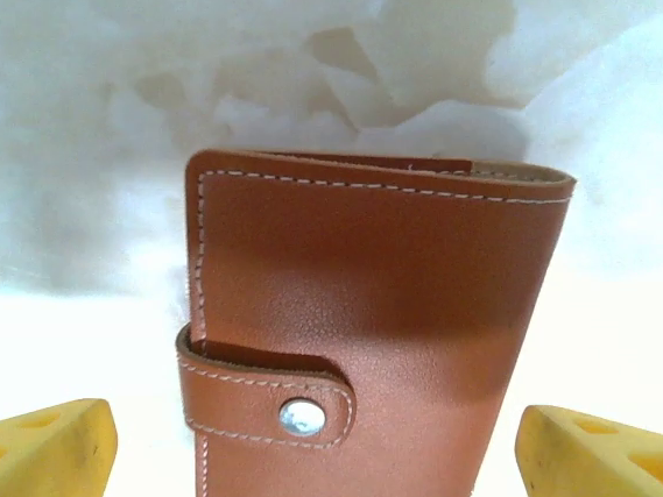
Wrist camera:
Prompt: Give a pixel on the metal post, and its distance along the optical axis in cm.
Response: Not in frame

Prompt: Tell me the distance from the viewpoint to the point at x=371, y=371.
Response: Approx. 9.6 cm

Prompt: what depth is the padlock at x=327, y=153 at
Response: Not visible

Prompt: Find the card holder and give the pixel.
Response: x=367, y=325

